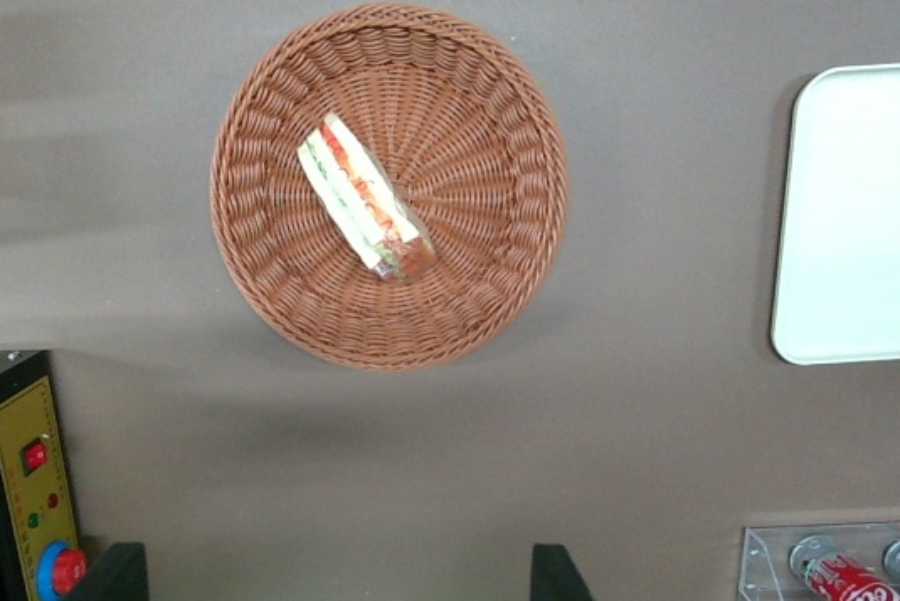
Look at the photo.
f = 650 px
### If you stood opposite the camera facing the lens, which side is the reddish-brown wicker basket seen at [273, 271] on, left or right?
right

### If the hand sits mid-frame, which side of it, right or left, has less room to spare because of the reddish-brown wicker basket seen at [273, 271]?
left

